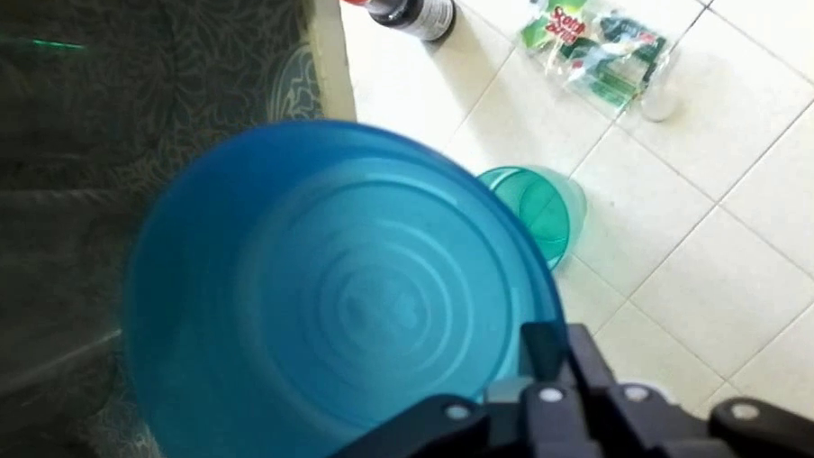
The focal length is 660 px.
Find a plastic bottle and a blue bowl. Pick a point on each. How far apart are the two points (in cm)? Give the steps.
Plastic bottle: pixel (411, 7), depth ~ 50.6 cm
Blue bowl: pixel (339, 282), depth ~ 19.2 cm
Difference across the image ~ 21.8 cm
Depth difference = 50.6 - 19.2 = 31.4 cm
Distance = sqrt(difference across the image**2 + depth difference**2) = sqrt(21.8**2 + 31.4**2) = 38.2 cm
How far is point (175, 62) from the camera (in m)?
0.273
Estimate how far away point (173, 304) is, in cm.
18.8
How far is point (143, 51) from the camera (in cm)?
27.7
